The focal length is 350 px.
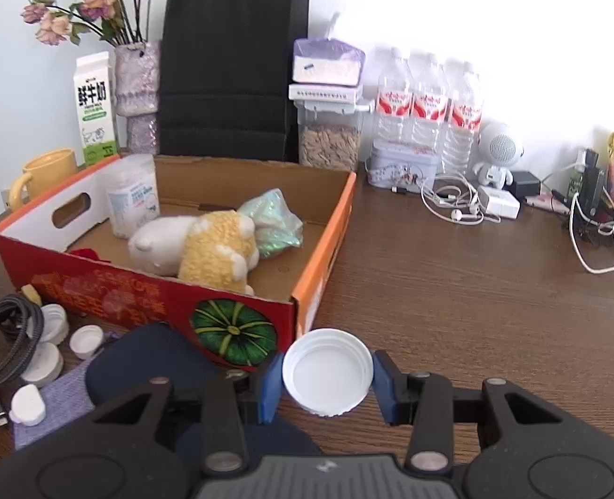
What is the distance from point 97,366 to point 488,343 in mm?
287

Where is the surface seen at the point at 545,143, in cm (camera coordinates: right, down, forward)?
(45.6, -21.7, 54.4)

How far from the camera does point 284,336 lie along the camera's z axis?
0.198 metres

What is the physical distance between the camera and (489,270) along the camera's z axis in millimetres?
352

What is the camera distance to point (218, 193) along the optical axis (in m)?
0.427

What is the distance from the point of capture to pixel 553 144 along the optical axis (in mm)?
538

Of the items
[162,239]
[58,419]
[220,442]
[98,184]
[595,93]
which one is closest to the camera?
[220,442]

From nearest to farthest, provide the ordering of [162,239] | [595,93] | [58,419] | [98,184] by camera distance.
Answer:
[58,419] < [162,239] < [98,184] < [595,93]

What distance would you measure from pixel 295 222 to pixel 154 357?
0.198 meters

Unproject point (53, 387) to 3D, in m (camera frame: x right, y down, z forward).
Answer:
(-0.180, 0.091, 0.183)

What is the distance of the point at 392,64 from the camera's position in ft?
1.762

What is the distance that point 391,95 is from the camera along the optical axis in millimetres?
544

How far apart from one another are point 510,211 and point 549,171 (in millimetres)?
217

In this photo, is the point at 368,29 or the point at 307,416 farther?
the point at 368,29

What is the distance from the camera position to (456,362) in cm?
24.2

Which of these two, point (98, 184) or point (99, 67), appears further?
point (99, 67)

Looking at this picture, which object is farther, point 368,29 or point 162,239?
point 368,29

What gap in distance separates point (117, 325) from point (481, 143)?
601 mm

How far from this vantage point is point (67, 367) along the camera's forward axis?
8.37 inches

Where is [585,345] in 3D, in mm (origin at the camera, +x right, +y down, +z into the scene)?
(270, 88, 251)

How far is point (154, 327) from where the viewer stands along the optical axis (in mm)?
196

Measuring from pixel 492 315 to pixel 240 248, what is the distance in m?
0.233

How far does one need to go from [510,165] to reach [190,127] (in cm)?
57.8
